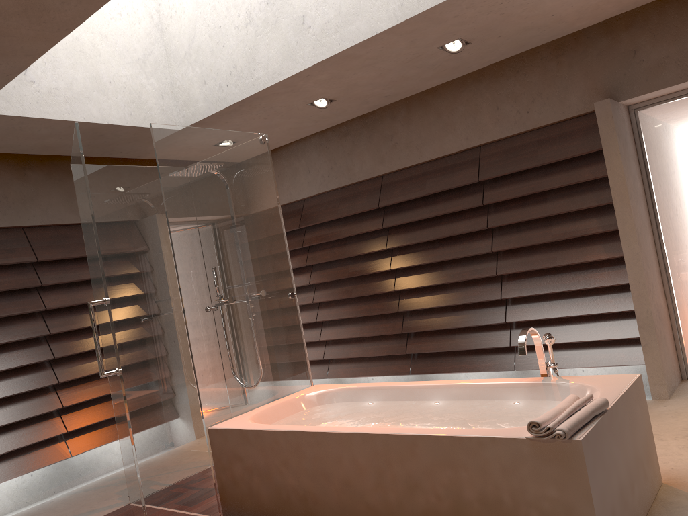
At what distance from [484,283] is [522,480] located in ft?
9.21

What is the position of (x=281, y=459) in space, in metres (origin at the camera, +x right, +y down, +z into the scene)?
(-0.31, 0.98, 2.90)

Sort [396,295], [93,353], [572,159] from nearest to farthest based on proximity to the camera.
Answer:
[572,159] < [93,353] < [396,295]

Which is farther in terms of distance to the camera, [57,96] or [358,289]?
[358,289]

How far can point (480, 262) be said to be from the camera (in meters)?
4.83

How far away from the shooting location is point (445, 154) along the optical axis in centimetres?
494

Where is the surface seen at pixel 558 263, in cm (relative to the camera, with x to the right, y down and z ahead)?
(158, 4, 438)

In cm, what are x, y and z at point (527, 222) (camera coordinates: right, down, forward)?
(141, -27, 459)

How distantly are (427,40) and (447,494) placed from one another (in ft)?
8.59

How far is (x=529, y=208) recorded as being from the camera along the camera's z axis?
4517 mm

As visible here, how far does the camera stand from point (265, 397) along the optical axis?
361 cm

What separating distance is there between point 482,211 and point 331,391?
201 centimetres

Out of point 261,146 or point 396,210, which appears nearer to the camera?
point 261,146

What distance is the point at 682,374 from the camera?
167 inches

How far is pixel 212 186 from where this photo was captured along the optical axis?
355 cm

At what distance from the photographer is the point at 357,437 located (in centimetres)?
259

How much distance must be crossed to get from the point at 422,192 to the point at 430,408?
2352 millimetres

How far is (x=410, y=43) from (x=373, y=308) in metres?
2.57

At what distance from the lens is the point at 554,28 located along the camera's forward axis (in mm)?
3859

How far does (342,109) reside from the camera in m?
4.86

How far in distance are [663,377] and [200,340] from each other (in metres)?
2.94

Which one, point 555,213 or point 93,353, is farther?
point 93,353

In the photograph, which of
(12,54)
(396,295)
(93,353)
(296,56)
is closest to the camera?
(12,54)
